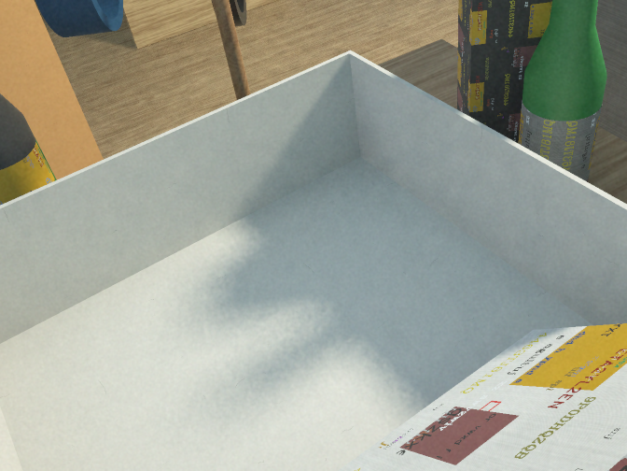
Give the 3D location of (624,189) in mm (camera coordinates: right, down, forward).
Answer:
(286, -43, 593)

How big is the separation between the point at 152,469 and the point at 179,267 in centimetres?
19.4

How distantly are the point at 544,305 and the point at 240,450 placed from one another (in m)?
0.254

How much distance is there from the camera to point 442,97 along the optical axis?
747 millimetres

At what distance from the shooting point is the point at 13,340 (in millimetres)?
557

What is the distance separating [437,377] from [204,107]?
87.43 inches

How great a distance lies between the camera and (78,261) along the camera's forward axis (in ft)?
1.827

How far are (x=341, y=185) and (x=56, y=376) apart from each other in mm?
307

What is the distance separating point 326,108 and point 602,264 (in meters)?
0.292

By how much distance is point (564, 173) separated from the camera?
437mm

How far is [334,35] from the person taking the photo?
9.386 feet

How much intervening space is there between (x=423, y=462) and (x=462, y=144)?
273 mm

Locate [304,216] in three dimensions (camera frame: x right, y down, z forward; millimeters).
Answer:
(-8, -18, 623)

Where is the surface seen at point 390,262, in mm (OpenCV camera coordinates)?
(66, 23, 563)

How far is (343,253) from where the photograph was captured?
578 mm

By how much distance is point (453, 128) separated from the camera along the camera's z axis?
0.519m

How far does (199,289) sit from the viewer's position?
1.873 feet

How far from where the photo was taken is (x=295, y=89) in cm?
58.9
